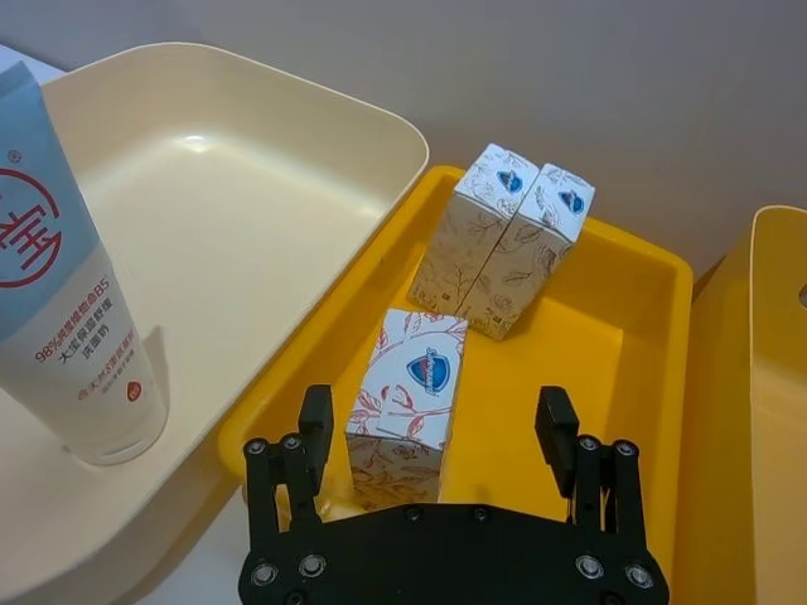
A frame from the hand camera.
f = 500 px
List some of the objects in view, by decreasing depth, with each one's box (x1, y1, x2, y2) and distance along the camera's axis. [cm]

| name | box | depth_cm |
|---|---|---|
| cream plastic bin | [0, 44, 429, 605] | 39.1 |
| yellow plastic tray | [219, 166, 692, 575] | 35.5 |
| white soap box | [458, 164, 595, 340] | 26.4 |
| white soap box | [409, 144, 538, 315] | 26.4 |
| blue and white tube | [0, 63, 166, 464] | 18.8 |
| white soap box | [345, 309, 468, 509] | 17.1 |
| yellow plastic bin | [672, 207, 807, 605] | 15.8 |

